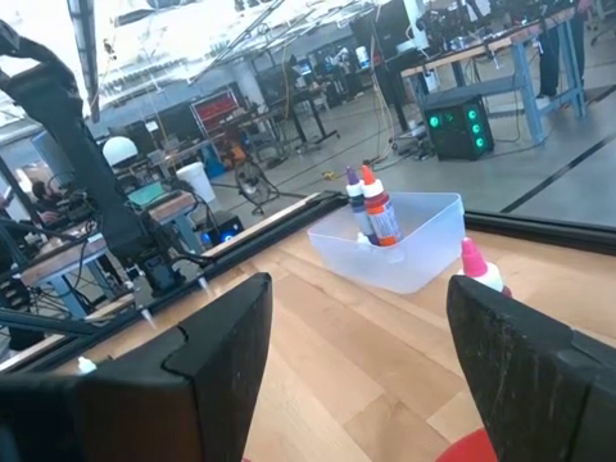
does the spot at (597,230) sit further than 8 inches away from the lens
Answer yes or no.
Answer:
Yes.
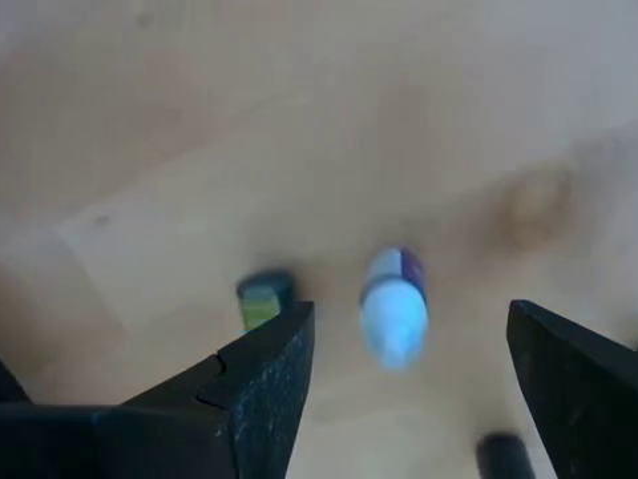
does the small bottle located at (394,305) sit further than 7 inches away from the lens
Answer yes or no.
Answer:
No.
